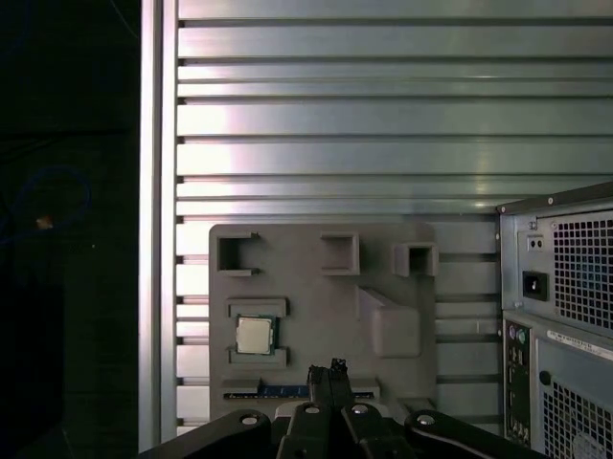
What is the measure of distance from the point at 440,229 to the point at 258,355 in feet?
0.703

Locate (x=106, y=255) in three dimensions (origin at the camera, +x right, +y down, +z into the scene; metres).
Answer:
(-0.648, 0.070, 1.218)

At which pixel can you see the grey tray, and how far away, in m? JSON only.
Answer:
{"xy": [316, 287], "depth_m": 0.366}

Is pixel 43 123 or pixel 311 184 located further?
pixel 43 123

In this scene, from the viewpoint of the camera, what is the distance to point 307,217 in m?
0.376

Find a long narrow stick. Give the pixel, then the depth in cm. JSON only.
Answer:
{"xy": [278, 389], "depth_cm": 35.3}

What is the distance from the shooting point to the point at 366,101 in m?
0.379

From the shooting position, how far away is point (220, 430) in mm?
98

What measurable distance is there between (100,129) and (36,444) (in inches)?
40.62

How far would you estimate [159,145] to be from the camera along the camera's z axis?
1.254 ft

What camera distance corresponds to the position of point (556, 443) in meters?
0.288

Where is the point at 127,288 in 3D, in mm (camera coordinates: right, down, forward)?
(-576, 175, 1212)

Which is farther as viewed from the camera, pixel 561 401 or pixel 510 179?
pixel 510 179

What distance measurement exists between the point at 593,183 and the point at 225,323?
0.392m

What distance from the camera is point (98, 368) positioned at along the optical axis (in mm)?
1201

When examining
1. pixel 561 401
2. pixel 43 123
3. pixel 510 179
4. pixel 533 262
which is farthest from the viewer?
pixel 43 123

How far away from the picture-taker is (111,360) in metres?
1.202

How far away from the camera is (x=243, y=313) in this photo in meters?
0.356

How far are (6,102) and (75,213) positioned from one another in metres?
0.434
